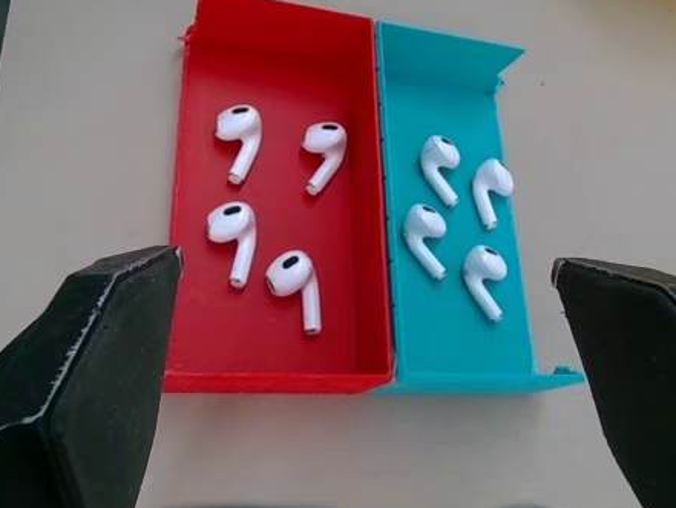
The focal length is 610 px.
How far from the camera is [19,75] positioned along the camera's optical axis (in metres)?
0.23

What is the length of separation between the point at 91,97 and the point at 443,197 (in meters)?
0.15

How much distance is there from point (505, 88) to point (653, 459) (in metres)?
0.24

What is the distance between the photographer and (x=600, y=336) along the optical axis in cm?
9.1

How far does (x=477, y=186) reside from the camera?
264mm

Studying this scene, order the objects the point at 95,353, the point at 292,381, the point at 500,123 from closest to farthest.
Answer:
the point at 95,353
the point at 292,381
the point at 500,123

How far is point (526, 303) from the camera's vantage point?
0.25m

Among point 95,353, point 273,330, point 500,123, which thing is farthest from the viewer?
point 500,123

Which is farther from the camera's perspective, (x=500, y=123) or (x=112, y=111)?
(x=500, y=123)

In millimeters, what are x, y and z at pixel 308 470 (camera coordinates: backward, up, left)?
(-206, -72, 10)

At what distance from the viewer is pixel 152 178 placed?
228 mm

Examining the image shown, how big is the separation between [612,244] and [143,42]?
8.79 inches

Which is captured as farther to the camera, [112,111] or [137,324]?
[112,111]

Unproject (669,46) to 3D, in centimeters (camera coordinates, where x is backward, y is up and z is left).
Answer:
(-34.1, 11.7, -18.8)

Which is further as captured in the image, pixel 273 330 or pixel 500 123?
pixel 500 123

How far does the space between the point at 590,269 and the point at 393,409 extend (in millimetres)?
143

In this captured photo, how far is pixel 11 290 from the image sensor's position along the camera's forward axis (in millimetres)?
200

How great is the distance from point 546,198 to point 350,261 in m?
0.10

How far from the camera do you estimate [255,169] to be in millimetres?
238

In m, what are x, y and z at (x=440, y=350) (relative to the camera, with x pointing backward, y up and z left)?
(-0.233, -0.036, -0.039)

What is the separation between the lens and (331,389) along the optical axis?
0.21 m

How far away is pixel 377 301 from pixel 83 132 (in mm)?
127

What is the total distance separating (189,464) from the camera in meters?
0.20
